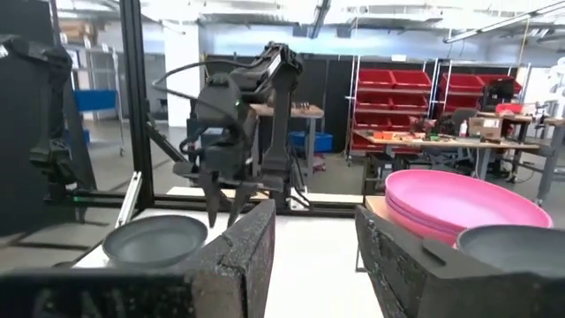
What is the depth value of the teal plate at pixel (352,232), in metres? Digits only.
Teal plate not found
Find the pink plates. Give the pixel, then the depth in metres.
(463,203), 0.441 meters
